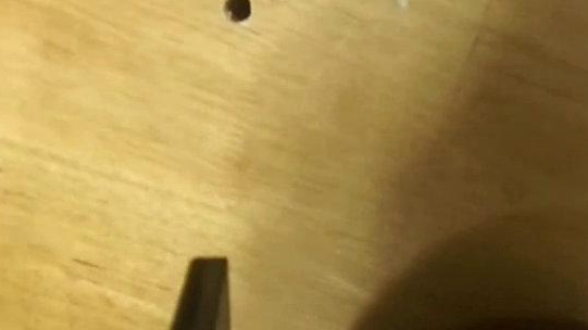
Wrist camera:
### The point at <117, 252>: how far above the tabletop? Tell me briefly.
Measured up from the tabletop, the point at <117, 252> is at 0.0 cm.

